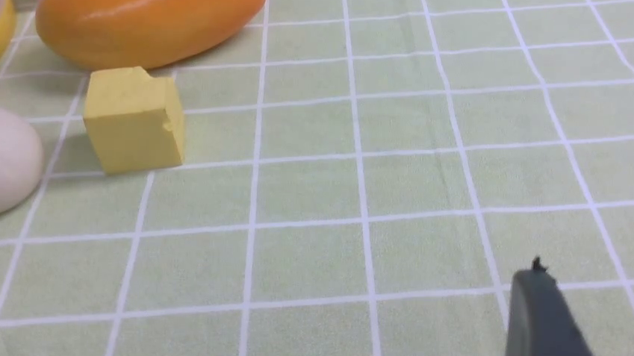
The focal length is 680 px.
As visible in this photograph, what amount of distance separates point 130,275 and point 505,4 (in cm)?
26.3

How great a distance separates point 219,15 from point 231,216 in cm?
12.5

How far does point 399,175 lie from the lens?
0.31 meters

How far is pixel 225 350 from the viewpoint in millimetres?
249

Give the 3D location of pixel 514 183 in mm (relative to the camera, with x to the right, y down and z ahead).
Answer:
(88, 2, 298)

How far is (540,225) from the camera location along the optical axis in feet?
0.92

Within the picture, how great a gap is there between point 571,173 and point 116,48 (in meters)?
0.23

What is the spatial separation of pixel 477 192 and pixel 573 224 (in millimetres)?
42

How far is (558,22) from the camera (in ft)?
1.24

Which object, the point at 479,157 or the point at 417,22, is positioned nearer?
the point at 479,157

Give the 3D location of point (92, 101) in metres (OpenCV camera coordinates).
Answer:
(-0.099, -0.034, 0.304)

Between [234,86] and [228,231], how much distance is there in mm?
103

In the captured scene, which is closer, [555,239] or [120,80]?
[555,239]

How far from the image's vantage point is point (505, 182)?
299mm

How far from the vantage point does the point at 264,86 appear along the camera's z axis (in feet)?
1.18

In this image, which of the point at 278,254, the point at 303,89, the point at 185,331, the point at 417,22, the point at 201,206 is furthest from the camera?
the point at 417,22

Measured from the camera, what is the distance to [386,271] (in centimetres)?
26.9

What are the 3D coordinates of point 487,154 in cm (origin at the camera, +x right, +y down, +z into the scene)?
(7.9, -1.1, 31.1)

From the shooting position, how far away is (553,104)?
332 mm

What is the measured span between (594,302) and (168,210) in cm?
17.8

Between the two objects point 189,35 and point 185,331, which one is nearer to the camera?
point 185,331

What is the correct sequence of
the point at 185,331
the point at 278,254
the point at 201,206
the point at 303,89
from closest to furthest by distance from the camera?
1. the point at 185,331
2. the point at 278,254
3. the point at 201,206
4. the point at 303,89

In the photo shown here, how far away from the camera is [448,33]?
0.38m
